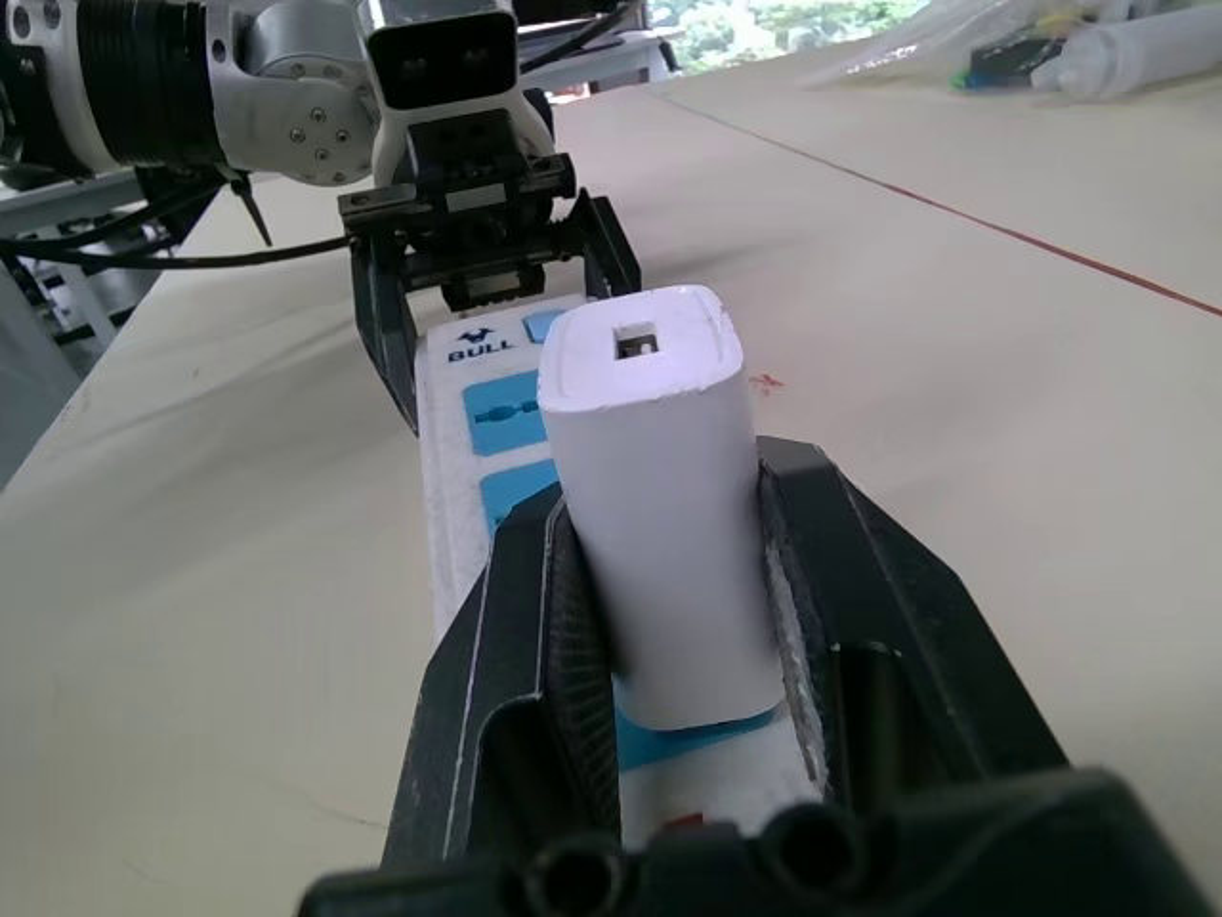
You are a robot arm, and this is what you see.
Could you tell me how long the white charger is in the real world in cm? About 5.3 cm
I'd like the distance from the camera to the white charger. [cm] About 7.7 cm
The white charger width in cm? About 2.0 cm
